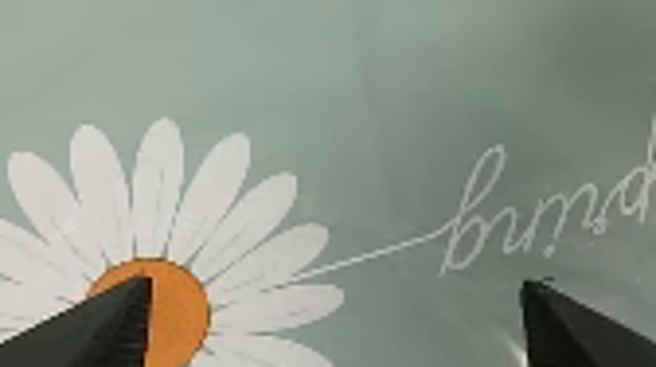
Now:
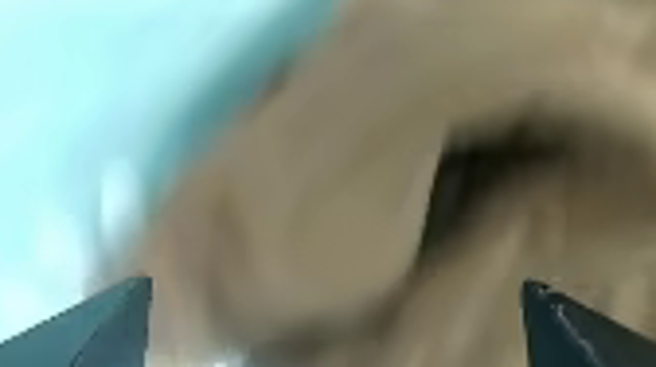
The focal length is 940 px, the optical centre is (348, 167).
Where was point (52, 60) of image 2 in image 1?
out of view
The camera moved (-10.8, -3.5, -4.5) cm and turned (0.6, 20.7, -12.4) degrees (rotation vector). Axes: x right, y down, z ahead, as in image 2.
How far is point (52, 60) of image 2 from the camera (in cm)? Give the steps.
Same point in image 1: out of view, so can't triangulate
Depth ≈ 24.2 cm
